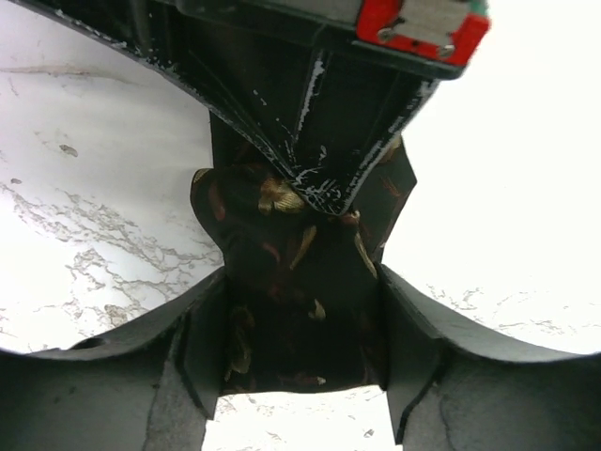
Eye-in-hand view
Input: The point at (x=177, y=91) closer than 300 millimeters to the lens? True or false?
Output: True.
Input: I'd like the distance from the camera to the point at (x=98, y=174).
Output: Roughly 156 millimeters.
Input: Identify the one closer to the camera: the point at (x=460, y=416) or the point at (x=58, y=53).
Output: The point at (x=460, y=416).
